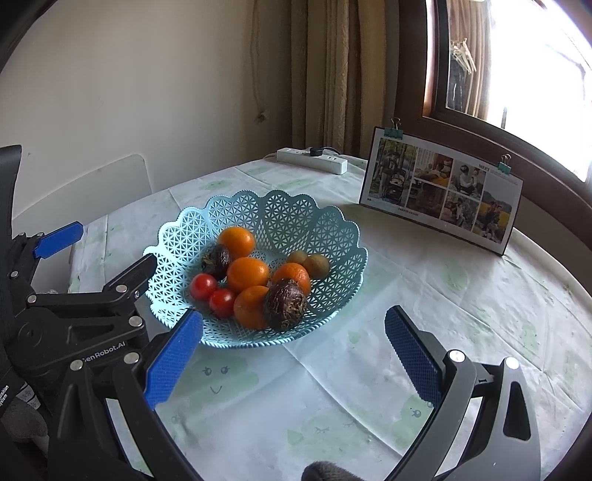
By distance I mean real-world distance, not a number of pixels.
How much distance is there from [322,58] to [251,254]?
0.791 metres

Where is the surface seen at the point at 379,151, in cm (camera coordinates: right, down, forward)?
(14.6, -15.9, 35.0)

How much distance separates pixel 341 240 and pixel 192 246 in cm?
17.3

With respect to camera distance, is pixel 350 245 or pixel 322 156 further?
pixel 322 156

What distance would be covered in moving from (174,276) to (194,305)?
1.58 inches

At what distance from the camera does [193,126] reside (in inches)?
25.87

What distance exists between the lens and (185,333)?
0.288 ft

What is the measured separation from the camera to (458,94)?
576mm

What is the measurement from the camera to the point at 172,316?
0.161m

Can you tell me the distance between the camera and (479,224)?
293 millimetres

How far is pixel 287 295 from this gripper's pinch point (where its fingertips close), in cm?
3.8

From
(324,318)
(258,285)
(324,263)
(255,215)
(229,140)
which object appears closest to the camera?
(324,318)

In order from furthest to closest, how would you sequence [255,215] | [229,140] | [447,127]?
1. [229,140]
2. [447,127]
3. [255,215]

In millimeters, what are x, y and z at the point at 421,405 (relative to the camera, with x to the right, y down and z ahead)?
(105, 132, 130)

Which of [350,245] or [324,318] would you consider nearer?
[324,318]

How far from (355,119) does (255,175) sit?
0.482 metres

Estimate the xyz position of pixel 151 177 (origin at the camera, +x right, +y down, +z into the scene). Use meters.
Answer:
(-0.491, -0.229, 0.649)

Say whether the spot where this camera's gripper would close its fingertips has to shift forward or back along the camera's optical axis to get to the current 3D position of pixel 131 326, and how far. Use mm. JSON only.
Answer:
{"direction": "back", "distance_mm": 47}

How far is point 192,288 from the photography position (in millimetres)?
199

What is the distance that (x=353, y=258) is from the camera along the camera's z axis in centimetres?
21.0

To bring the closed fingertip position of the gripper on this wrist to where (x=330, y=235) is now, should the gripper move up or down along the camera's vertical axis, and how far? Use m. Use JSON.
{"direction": "up", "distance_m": 0.047}

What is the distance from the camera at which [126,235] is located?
12.10 inches

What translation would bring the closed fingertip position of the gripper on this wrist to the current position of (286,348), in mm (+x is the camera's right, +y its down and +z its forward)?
(-8, 53, 53)

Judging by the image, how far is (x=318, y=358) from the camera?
0.574 feet

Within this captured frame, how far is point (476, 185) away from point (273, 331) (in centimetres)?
37.6

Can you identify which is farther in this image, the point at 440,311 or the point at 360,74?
the point at 360,74

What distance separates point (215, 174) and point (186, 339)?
19.21 inches
